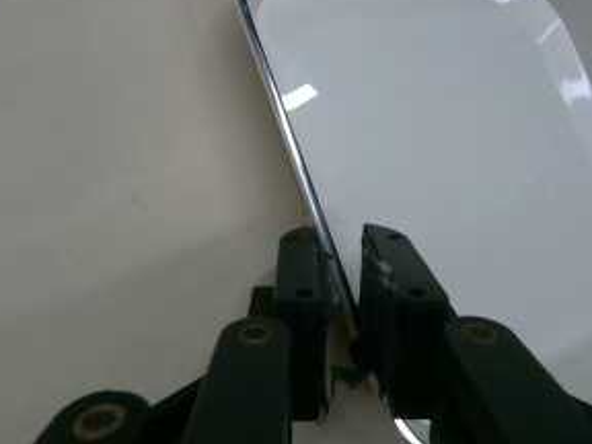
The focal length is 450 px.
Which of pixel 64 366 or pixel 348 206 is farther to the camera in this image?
pixel 348 206

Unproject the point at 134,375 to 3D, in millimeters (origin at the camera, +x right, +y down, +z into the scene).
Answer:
(-36, 34, 99)

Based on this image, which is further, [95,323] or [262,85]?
[262,85]

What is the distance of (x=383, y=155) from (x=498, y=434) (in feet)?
0.33

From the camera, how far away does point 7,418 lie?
0.09 meters

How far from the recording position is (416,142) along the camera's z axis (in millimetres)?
145

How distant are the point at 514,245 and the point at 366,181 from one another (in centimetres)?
6.3

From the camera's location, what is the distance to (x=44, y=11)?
113 millimetres

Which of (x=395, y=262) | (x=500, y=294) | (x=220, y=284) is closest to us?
(x=395, y=262)

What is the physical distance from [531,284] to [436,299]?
0.329ft

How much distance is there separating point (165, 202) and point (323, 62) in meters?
0.06

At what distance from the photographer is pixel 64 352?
0.10 meters

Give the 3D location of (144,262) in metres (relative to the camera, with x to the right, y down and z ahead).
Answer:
(-0.036, 0.009, 0.106)

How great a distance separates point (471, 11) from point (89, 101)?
141mm

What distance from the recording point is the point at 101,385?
9.6cm

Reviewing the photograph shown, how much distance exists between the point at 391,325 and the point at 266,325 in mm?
21

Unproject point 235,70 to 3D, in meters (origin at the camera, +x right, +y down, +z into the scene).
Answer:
(-0.017, -0.043, 0.127)

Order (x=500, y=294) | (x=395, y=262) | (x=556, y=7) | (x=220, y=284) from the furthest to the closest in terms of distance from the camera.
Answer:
(x=556, y=7)
(x=500, y=294)
(x=220, y=284)
(x=395, y=262)

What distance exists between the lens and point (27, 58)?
10.8cm

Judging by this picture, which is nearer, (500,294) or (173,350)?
(173,350)

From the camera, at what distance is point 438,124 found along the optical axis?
0.15 metres

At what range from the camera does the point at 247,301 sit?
4.41 inches

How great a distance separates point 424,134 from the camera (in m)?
0.15
